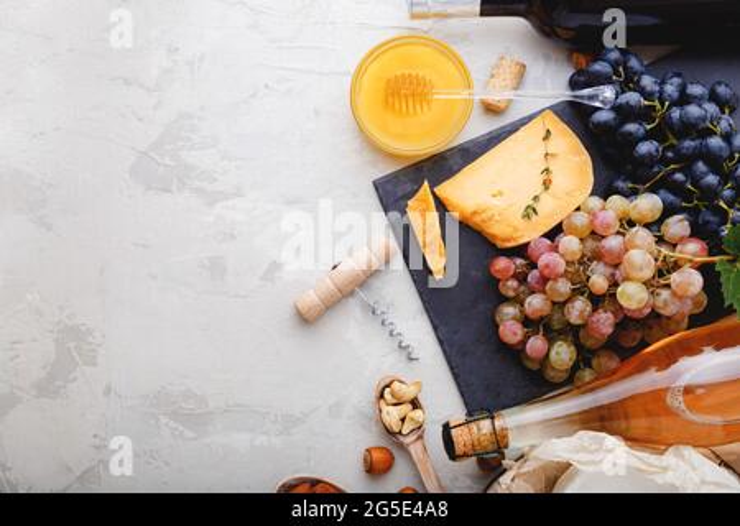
viewer distance to the black slate board: 41.7 in.
breadth of the black slate board: 12.1 in.
the thyme sprig on cheese real-world length: 2.8 in.
the thyme sprig on cheese - width: 0.4 in.
